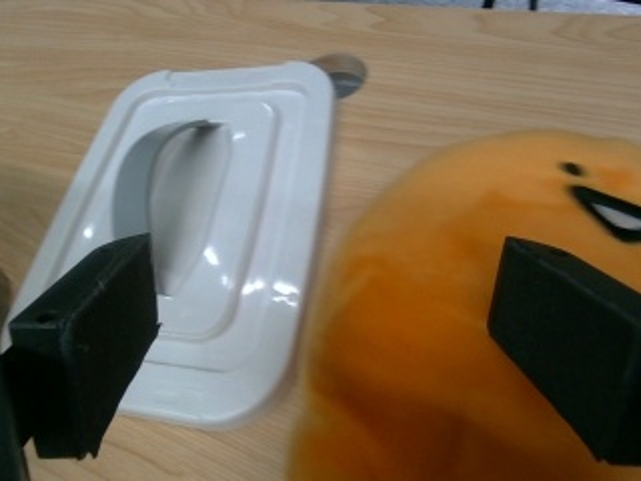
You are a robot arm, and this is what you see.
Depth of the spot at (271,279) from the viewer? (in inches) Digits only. 8.8
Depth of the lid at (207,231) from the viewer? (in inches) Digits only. 9.6
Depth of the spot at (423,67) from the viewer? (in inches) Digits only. 11.8
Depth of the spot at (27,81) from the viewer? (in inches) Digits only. 14.4
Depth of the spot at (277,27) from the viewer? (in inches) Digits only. 13.7
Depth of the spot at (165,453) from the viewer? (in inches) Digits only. 7.7
